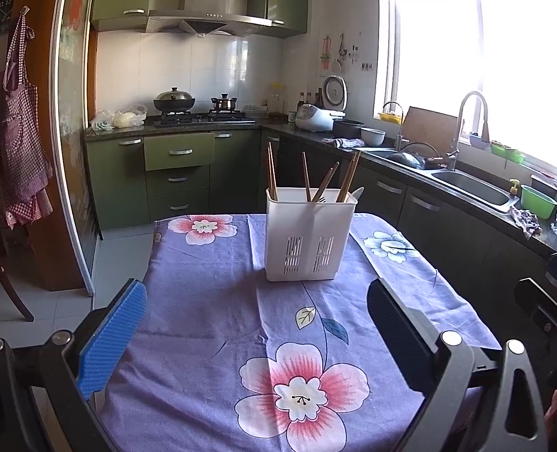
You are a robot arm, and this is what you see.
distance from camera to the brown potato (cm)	Not in frame
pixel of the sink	<470, 187>
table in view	Yes
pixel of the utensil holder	<310, 239>
